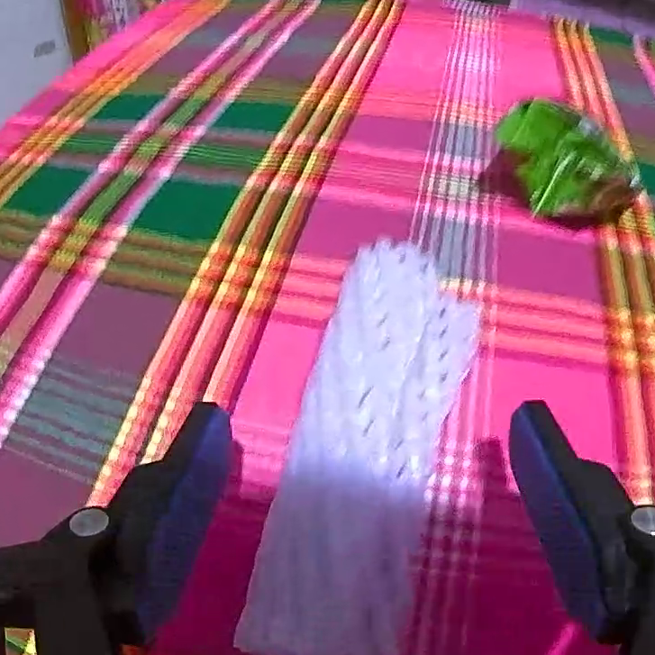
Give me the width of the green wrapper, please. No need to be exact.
56mm
